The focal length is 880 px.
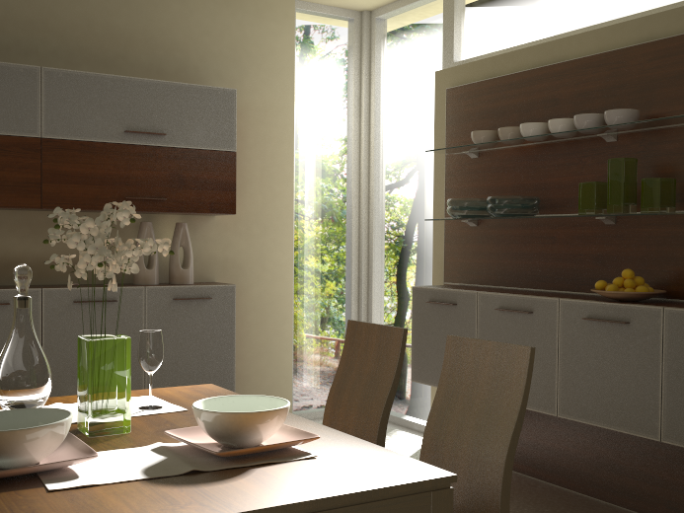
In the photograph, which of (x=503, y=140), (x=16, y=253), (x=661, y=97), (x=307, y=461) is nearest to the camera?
(x=307, y=461)

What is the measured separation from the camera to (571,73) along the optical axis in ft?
14.8

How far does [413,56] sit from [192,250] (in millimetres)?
1997

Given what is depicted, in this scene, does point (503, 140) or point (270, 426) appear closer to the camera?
point (270, 426)

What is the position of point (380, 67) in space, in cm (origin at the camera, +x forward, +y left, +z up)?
(640, -28, 138)

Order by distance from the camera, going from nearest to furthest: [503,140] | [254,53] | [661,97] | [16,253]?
[661,97]
[503,140]
[16,253]
[254,53]

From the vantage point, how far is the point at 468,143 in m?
5.26

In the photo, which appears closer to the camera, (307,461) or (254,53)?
(307,461)

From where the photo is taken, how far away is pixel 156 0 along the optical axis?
5.63 meters

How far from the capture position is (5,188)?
4882mm

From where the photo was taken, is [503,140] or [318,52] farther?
[318,52]

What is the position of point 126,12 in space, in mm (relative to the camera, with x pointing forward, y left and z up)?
(5541, 1326, 1511)

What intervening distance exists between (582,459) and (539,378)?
566 mm

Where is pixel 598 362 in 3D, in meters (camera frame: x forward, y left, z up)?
(3.89, -1.16, -0.48)

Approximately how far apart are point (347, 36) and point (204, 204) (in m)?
1.87

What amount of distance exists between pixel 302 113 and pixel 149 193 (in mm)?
1478

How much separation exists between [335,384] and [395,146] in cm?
342

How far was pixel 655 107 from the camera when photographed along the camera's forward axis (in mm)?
4035

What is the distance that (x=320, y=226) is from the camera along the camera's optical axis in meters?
6.38

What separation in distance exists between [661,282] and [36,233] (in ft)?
11.6

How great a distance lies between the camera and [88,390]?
88.4 inches

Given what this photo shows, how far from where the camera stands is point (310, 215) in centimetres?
634

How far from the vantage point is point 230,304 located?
5.55m
